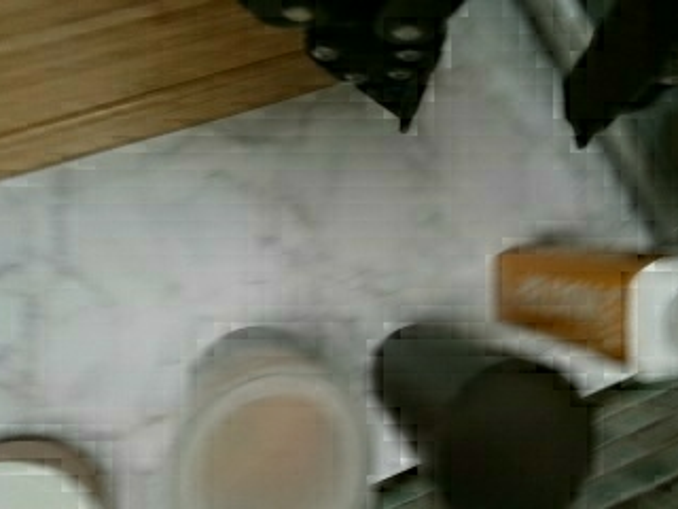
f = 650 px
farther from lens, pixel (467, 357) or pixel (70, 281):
Pixel (70, 281).
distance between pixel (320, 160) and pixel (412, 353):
149 mm.
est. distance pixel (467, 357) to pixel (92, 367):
248 mm.
